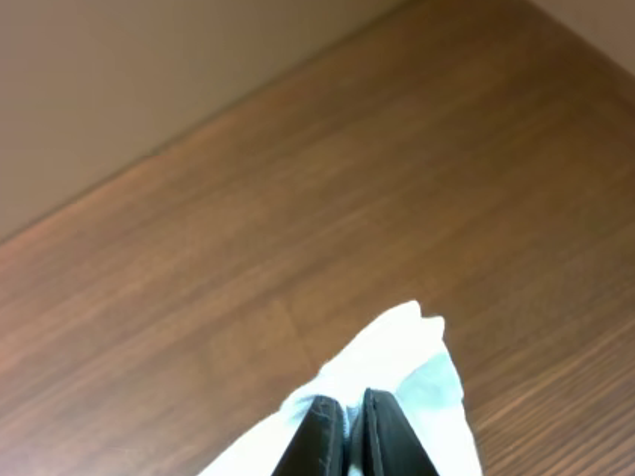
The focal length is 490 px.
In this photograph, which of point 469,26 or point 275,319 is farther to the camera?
point 469,26

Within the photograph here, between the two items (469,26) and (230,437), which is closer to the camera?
(230,437)

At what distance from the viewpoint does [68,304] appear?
605 mm

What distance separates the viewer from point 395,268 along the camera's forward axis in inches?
20.34

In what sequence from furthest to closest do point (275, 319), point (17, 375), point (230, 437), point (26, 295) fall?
1. point (26, 295)
2. point (17, 375)
3. point (275, 319)
4. point (230, 437)

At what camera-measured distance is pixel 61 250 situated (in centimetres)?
64.6

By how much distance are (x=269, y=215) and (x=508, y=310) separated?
0.947 feet

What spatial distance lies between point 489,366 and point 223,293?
0.292 metres

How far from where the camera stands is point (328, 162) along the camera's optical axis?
1.971ft

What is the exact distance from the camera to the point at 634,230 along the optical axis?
0.466 meters

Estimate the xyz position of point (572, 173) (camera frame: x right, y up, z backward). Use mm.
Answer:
(279, 71, -511)

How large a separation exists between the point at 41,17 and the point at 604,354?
614mm

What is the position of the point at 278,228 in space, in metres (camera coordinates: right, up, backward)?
(-0.043, 0.011, -0.576)

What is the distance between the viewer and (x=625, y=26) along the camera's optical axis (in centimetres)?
52.9

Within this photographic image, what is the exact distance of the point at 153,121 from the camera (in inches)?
24.96

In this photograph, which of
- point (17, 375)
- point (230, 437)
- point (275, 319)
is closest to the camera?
point (230, 437)

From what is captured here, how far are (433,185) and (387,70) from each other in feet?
0.632

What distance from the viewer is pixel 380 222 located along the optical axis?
546 mm

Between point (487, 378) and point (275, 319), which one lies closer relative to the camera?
point (487, 378)

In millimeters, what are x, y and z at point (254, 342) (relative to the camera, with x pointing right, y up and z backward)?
(-64, -109, -522)

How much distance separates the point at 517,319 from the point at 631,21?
0.367 meters

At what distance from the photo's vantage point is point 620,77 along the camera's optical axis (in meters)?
0.548

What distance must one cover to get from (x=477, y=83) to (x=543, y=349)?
33.7 cm
